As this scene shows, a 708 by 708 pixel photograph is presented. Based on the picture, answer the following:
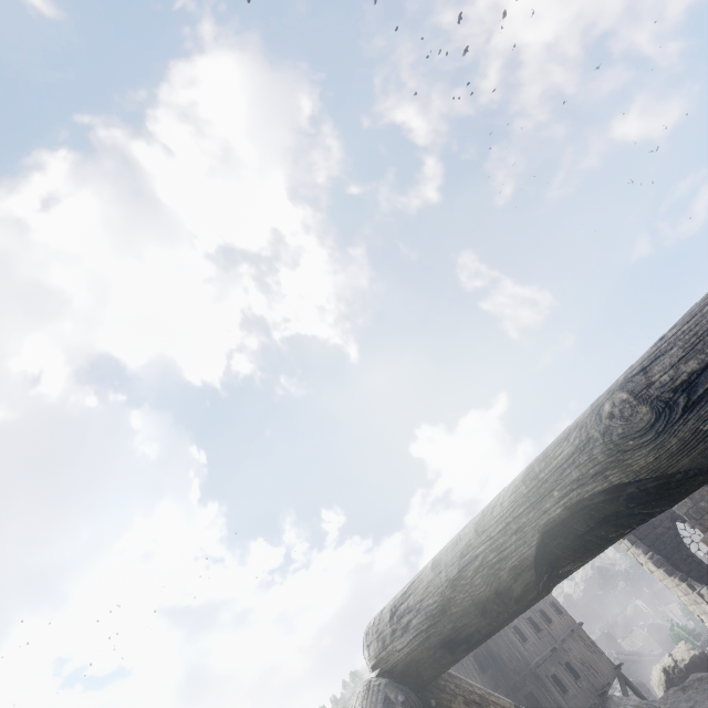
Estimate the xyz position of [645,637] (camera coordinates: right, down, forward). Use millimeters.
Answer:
(61758, 60117, 75000)

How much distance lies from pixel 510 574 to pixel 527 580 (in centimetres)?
7

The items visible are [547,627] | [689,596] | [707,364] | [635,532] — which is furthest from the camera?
[547,627]

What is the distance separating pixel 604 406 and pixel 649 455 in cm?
24

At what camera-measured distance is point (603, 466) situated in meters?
1.41

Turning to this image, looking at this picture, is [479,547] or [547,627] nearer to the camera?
[479,547]

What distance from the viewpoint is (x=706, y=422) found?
3.99 feet

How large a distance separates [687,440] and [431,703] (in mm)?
1951

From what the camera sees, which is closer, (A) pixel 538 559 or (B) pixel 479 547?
(A) pixel 538 559

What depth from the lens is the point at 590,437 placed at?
1473mm

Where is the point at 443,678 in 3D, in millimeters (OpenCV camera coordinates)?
(535, 1951, 2127)

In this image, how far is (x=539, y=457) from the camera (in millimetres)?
1680

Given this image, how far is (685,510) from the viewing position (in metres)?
15.3

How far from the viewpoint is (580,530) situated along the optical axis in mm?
1523

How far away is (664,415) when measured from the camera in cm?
129

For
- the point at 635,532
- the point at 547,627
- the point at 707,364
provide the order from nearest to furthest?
the point at 707,364 < the point at 635,532 < the point at 547,627

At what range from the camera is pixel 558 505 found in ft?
4.92

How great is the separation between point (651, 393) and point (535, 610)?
106 ft

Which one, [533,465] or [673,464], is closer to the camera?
[673,464]

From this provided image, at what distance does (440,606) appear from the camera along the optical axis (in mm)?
1813

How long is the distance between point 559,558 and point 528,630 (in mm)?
29468

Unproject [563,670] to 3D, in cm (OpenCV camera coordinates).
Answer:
(1280, 1935, 2161)

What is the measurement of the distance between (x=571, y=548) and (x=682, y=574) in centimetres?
2242
